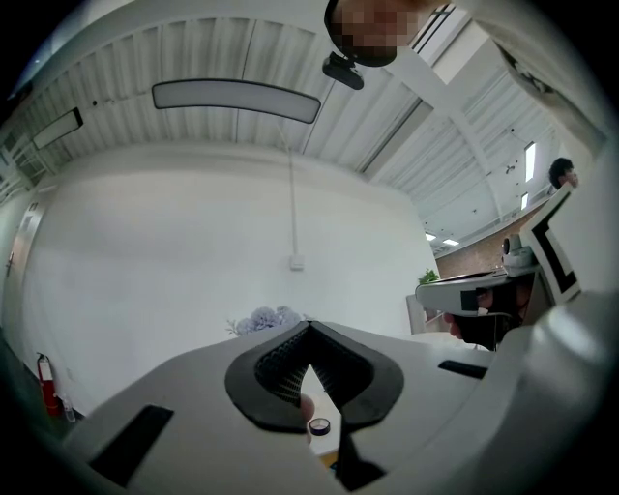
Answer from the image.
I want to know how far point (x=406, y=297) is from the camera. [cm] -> approx. 119.6cm
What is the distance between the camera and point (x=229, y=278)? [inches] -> approx. 30.1in
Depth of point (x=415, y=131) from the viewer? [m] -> approx. 0.998m
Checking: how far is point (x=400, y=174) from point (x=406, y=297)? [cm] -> approx. 168.7cm
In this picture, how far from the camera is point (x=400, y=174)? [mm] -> approx. 1772mm
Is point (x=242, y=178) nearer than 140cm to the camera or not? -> yes
